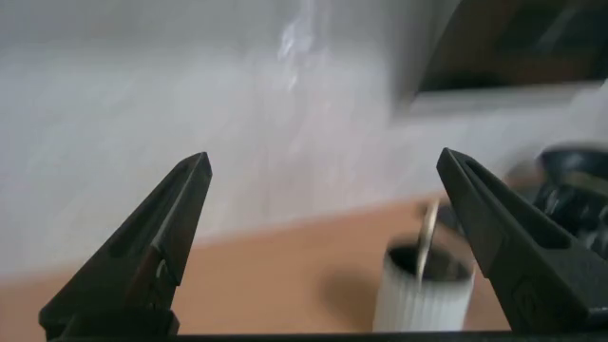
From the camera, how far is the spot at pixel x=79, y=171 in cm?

72.2cm

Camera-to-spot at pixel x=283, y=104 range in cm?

82.4cm

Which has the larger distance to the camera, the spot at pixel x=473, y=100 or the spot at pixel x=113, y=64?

The spot at pixel x=473, y=100

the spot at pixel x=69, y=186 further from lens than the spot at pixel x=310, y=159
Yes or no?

No

